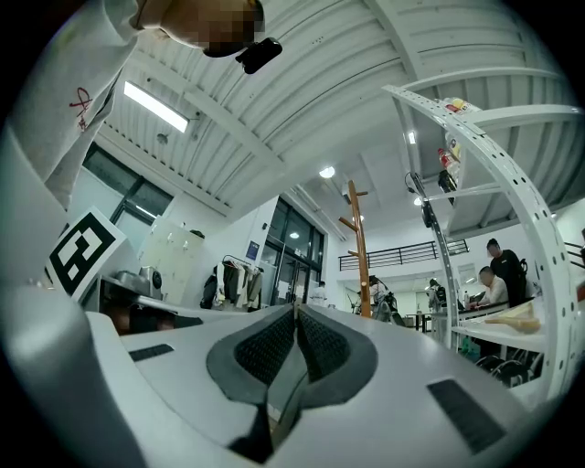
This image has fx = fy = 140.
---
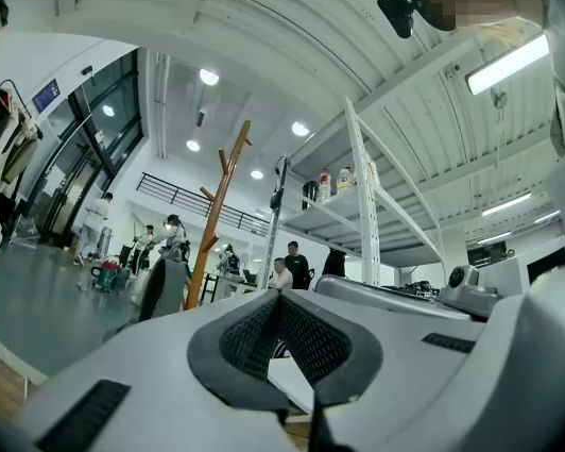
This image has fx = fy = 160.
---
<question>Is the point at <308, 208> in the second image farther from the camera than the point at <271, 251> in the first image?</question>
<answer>No</answer>
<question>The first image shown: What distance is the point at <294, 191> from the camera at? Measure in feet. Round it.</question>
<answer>16ft</answer>
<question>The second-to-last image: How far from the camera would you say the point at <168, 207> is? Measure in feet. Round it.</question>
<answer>7ft</answer>
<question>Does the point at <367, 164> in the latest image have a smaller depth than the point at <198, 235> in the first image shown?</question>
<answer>Yes</answer>
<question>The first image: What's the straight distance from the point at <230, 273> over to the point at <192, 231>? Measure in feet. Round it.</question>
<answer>4ft</answer>
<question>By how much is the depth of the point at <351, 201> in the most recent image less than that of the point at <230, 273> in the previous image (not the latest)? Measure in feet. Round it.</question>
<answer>7ft</answer>
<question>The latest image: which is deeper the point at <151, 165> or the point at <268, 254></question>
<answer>The point at <151, 165></answer>
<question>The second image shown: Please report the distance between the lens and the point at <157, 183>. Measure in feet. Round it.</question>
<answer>16ft</answer>
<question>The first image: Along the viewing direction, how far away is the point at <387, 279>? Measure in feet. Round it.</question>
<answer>16ft</answer>
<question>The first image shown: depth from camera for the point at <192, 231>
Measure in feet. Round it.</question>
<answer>7ft</answer>
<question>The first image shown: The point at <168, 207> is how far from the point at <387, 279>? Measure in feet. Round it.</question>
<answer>23ft</answer>
